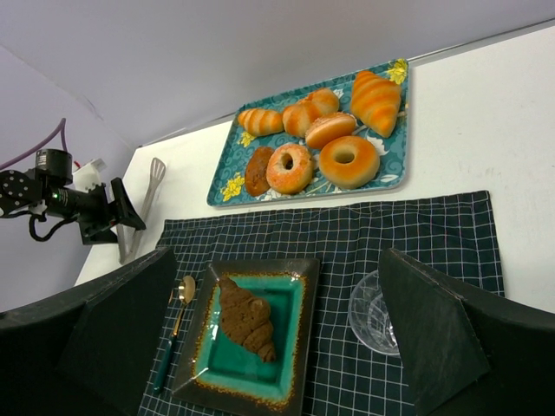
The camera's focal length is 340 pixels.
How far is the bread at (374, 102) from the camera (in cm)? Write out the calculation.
Actual span ≈ 7.8 cm
Edges: (365, 124), (385, 79)
Apparent span = √((385 − 365)² + (124 − 79)²) = 49 px
Depth = focal length × actual span / apparent span = 340 × 7.8 / 49 = 54.1 cm
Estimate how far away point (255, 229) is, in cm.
58.4
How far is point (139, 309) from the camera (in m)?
0.115
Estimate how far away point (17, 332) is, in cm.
6.5
